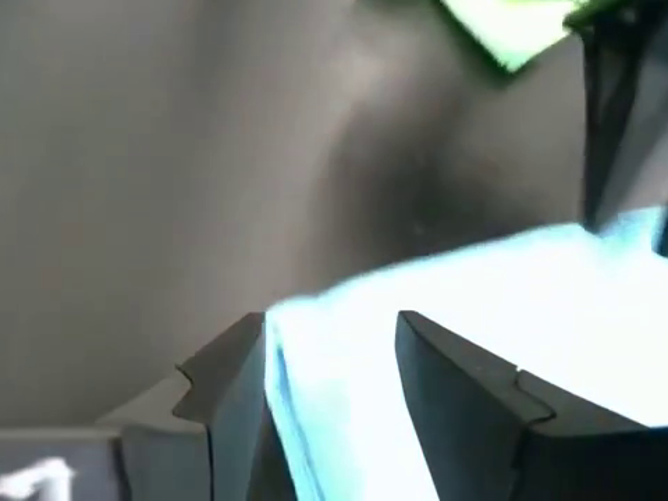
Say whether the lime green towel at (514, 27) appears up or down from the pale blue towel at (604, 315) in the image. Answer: up
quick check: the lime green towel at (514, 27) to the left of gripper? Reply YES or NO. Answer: NO
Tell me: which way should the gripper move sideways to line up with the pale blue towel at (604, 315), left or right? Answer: right
